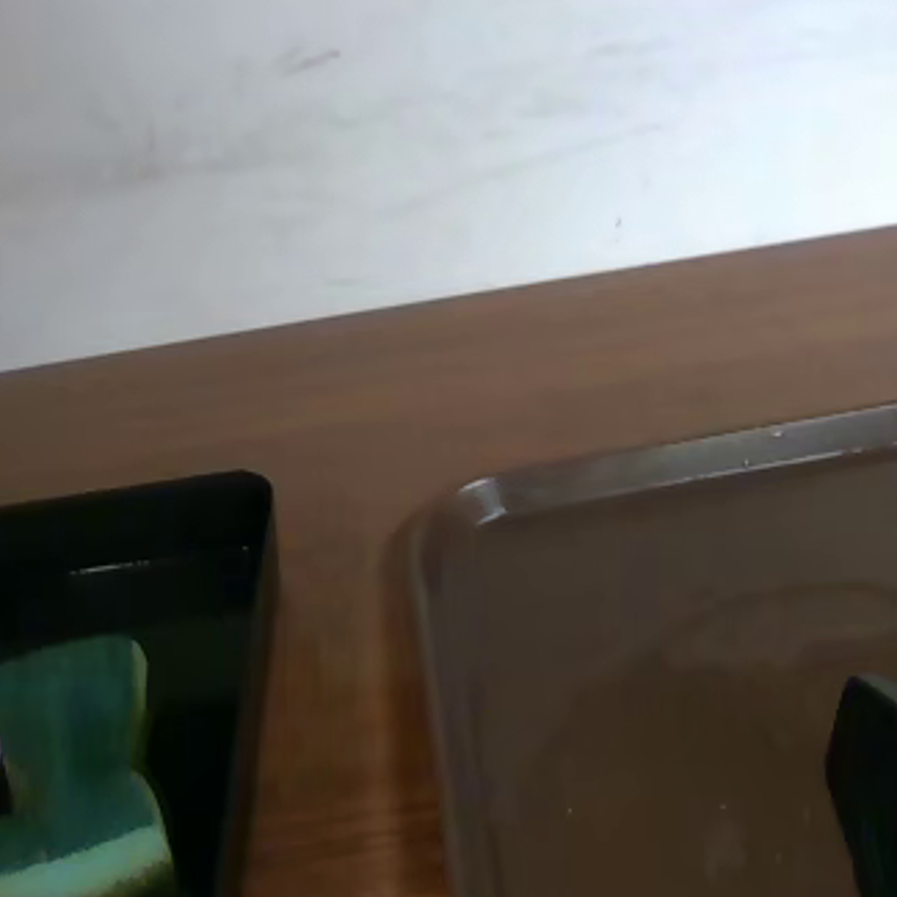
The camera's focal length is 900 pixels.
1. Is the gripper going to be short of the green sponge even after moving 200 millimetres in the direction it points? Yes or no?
No.
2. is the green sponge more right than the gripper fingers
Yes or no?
No.
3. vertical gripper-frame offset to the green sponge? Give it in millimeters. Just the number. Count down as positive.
152
